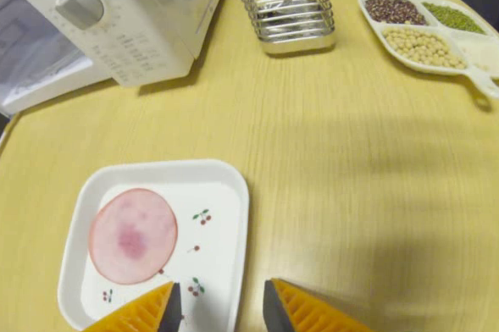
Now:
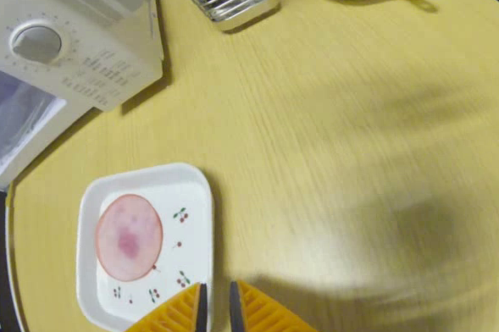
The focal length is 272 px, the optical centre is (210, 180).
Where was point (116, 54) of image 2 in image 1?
[150, 41]
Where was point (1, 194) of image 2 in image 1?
[4, 119]
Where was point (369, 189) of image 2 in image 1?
[311, 262]
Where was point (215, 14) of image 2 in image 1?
[265, 33]
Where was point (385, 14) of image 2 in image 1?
[433, 96]
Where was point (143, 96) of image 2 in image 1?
[162, 86]
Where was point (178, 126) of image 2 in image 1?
[178, 128]
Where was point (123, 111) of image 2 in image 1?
[139, 92]
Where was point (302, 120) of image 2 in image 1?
[288, 172]
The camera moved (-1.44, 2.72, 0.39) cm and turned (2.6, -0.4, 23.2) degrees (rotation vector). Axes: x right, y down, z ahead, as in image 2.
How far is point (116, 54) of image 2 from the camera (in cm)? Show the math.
In image 1: (150, 41)
Lens distortion: too large to triangulate
Estimated depth ≈ 19.4 cm
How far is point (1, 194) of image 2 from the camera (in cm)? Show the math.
In image 1: (4, 119)
Lens distortion: too large to triangulate
Estimated depth ≈ 40.9 cm
